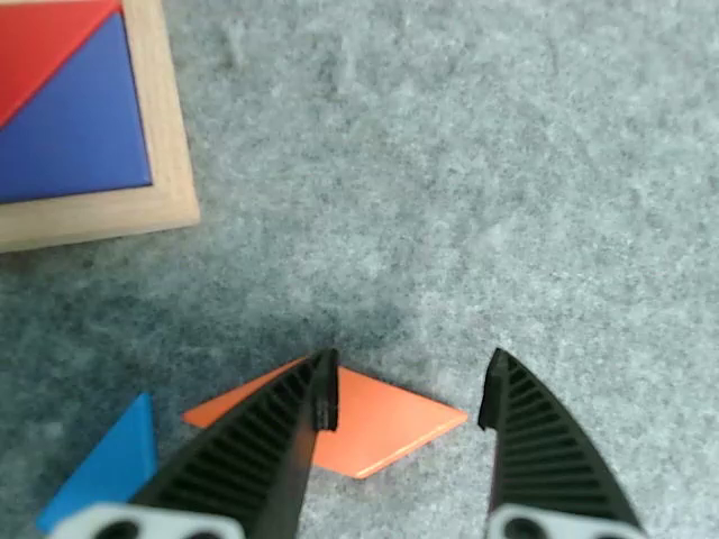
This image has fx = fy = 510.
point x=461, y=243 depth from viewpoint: 16.0 centimeters
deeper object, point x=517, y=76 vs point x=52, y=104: point x=517, y=76
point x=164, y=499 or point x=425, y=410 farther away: point x=425, y=410
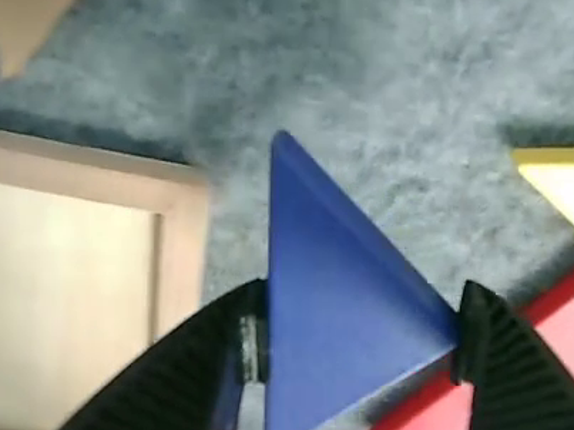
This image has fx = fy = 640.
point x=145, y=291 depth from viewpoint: 18.5 centimeters
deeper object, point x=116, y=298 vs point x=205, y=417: point x=116, y=298
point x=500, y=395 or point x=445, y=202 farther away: point x=445, y=202
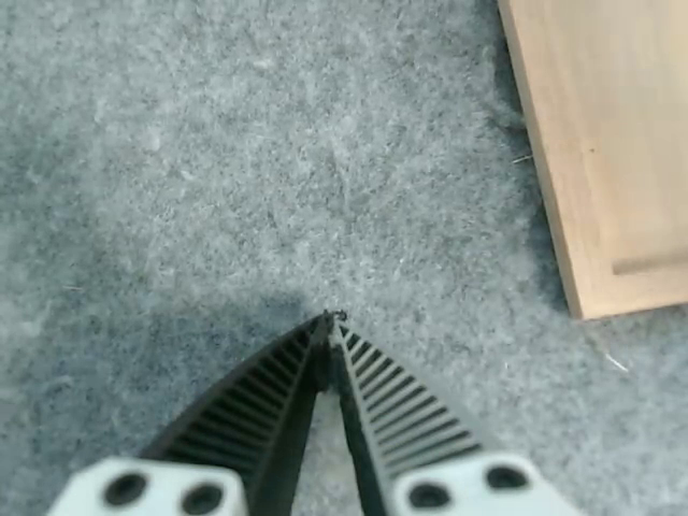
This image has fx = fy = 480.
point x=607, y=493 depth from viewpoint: 12.4 centimeters
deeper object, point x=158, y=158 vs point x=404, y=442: point x=158, y=158
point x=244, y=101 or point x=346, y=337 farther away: point x=244, y=101
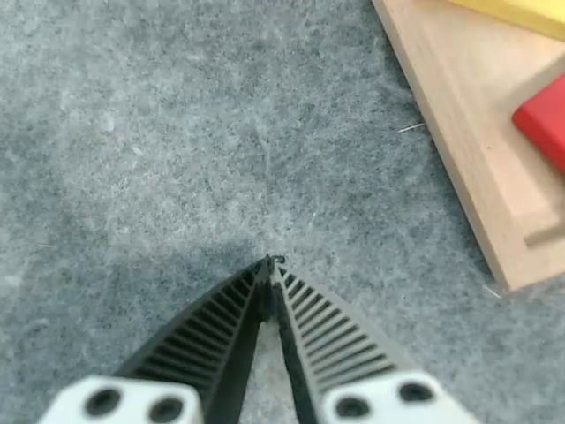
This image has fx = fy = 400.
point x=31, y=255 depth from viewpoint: 14.5 centimeters
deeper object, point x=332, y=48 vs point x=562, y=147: point x=332, y=48
